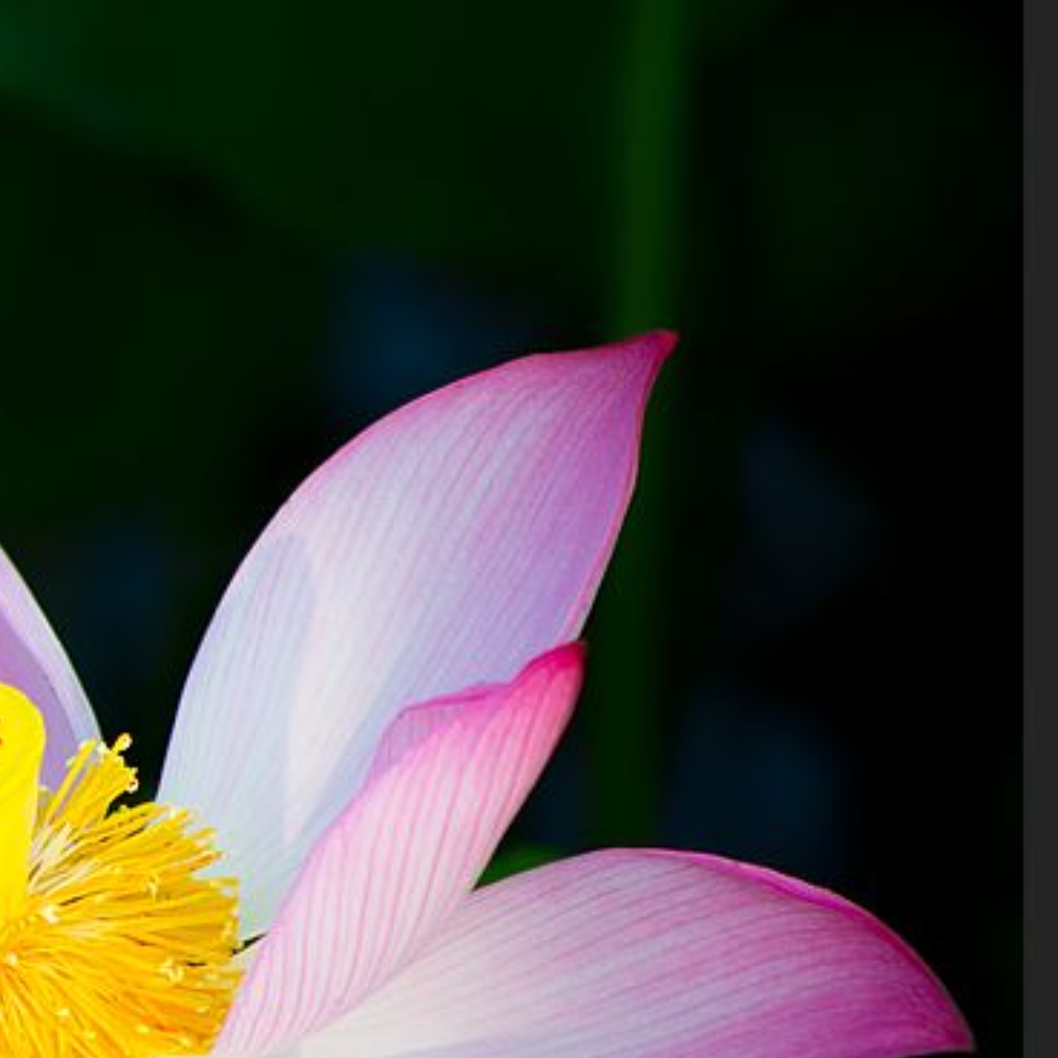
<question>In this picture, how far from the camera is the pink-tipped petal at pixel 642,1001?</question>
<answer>It's 0.474 m away.</answer>
